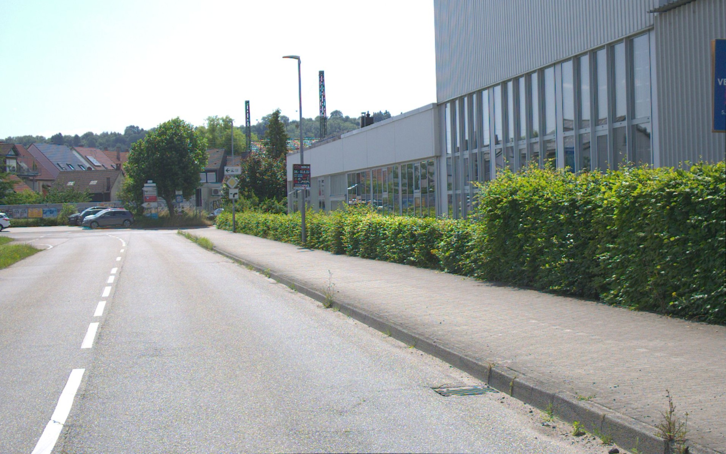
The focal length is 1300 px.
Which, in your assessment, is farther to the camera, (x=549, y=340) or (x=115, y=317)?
(x=115, y=317)

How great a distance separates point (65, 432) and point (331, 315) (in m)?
10.0

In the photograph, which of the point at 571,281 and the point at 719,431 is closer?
the point at 719,431

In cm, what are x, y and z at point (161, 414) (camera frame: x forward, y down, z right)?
(959, 141, -148)

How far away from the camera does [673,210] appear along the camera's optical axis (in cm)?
1471

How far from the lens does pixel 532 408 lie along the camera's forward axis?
993 centimetres

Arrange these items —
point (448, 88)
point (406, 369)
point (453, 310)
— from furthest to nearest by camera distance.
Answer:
point (448, 88)
point (453, 310)
point (406, 369)

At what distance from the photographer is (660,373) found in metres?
10.3

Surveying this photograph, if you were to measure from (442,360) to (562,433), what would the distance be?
4043 mm

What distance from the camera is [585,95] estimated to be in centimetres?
2596

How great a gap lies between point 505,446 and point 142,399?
3262 mm

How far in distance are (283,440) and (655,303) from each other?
305 inches

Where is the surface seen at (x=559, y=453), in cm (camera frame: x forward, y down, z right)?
(818, 145, 125)

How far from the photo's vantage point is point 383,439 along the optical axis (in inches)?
344

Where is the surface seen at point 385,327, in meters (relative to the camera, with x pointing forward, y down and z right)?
(16.21, 1.31, 0.32)

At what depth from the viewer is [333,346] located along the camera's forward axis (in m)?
14.4

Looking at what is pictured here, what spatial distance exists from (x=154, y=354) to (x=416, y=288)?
26.9 feet

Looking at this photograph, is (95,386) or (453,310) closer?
(95,386)

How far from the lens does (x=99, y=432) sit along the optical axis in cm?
886

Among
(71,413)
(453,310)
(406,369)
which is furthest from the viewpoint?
(453,310)

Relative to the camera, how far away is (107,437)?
870 cm

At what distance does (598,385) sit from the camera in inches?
390

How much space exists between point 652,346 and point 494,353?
1461 millimetres
